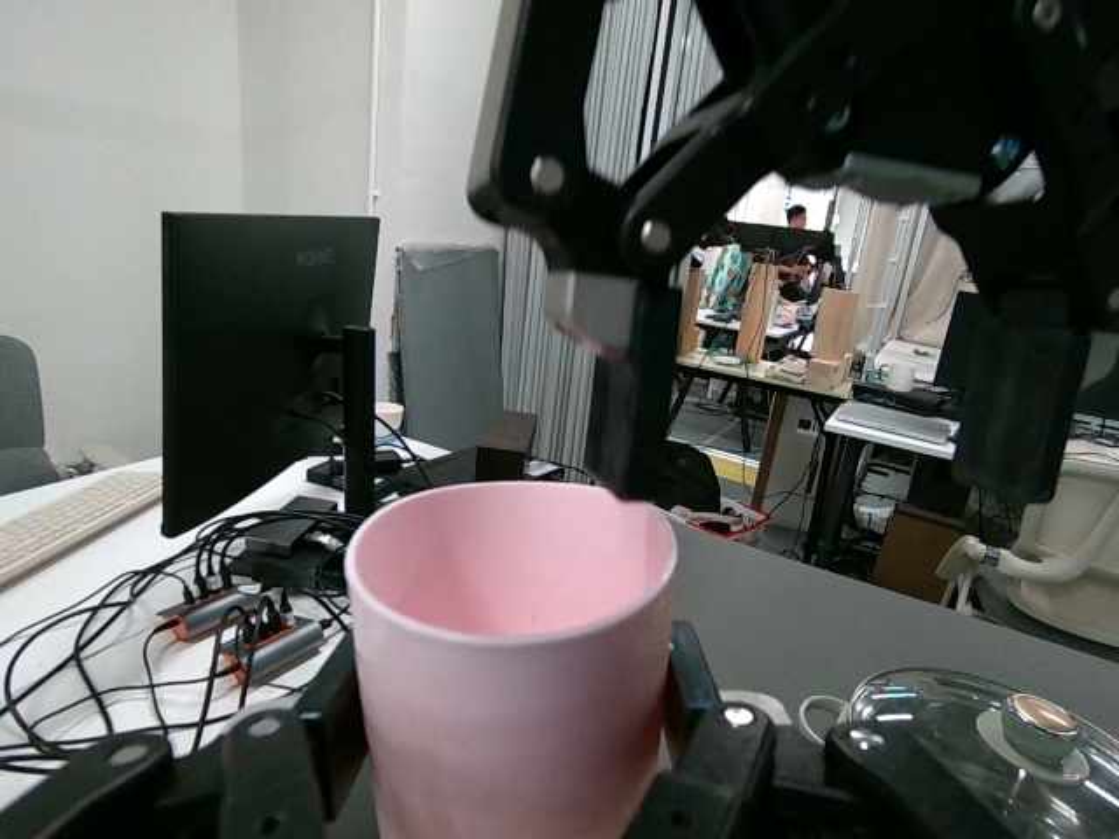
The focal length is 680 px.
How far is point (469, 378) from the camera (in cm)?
252.3
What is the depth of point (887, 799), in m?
0.091
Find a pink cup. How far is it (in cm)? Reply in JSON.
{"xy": [511, 603], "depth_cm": 15.8}
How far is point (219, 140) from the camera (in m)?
2.292
